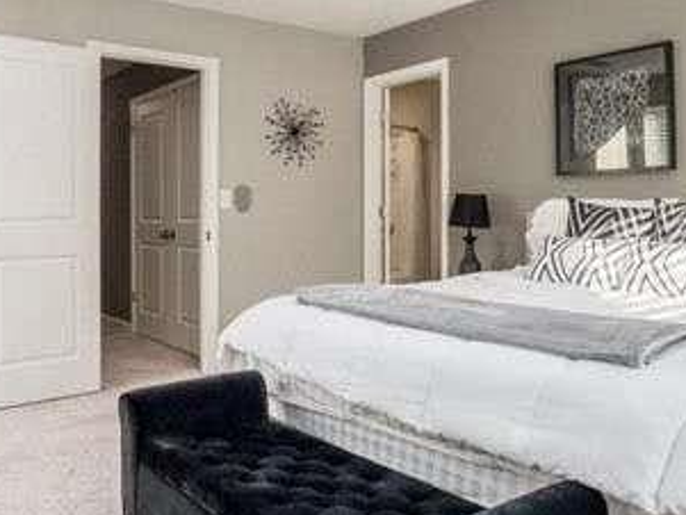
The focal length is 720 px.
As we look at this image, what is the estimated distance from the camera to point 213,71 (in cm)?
473

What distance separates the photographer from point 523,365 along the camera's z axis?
1946 mm

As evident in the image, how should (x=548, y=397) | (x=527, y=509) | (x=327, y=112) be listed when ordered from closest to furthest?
1. (x=527, y=509)
2. (x=548, y=397)
3. (x=327, y=112)

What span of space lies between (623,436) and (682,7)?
2764 mm

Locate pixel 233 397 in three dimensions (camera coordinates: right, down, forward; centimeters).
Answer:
(-37, 45, 242)

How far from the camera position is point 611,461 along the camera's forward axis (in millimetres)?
1678

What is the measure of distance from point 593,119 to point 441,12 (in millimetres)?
1428

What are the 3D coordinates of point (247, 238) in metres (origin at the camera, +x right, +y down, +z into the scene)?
(-0.68, -0.14, 5.01)

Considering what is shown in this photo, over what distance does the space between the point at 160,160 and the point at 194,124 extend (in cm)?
76

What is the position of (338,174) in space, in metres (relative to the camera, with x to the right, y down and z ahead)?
(-0.05, -0.64, 5.44)

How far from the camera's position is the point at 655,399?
1683mm

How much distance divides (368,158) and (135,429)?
3616mm

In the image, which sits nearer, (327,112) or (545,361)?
(545,361)

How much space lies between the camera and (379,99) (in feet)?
18.1

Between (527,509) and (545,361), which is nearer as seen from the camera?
(527,509)

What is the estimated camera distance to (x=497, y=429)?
1909 mm

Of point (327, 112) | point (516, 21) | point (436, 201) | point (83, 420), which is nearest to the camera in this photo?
point (83, 420)

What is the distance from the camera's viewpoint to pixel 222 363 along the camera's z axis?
9.91ft

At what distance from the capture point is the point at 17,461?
3138 mm

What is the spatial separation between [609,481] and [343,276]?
392 centimetres

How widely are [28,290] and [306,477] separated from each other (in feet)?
8.91

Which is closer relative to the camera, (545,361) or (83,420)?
(545,361)

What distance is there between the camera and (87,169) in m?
4.18
